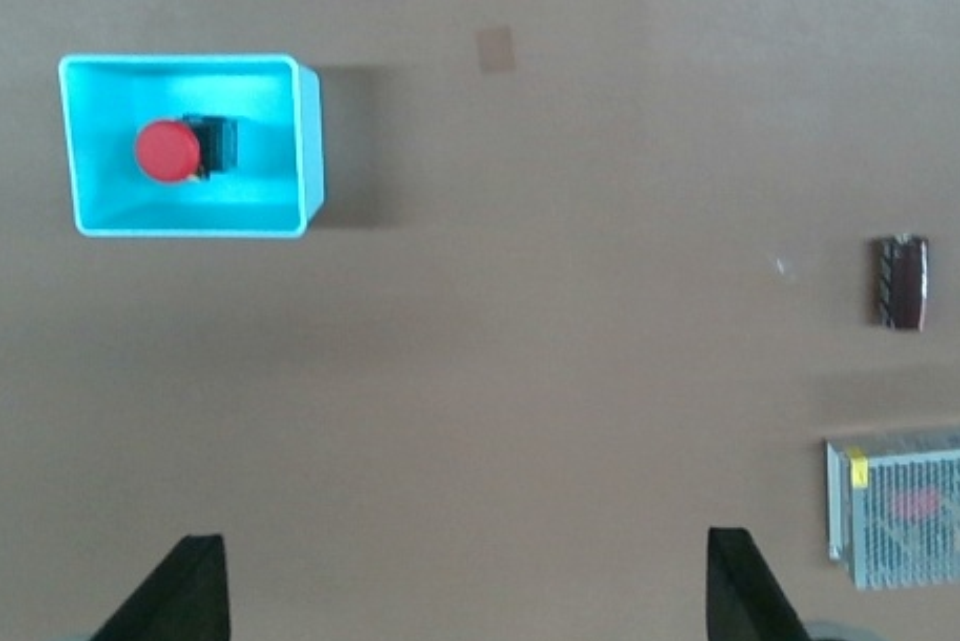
Estimate the sideways and vertical offset of the button at [167, 154] from the gripper's line of sight. Use millimetres. -> You'd go 201 millimeters left and 86 millimeters up.
how far forward must the claw go to be level with the button at [167, 154]
Use millimetres. -> The button at [167, 154] is 324 millimeters ahead.
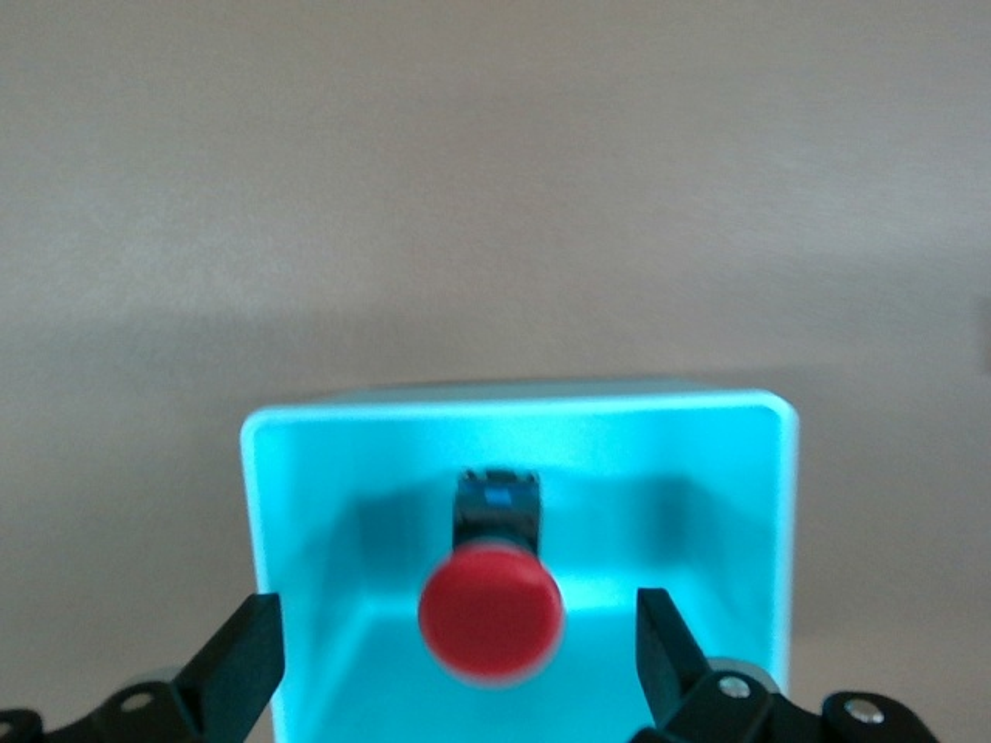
Estimate the sideways and vertical offset of the cyan box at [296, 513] from the gripper's line of sight. Use millimetres. -> You'd go 52 millimeters left and 20 millimeters up.
how far forward must the claw go to be level with the cyan box
Use millimetres. -> The cyan box is 19 millimeters ahead.
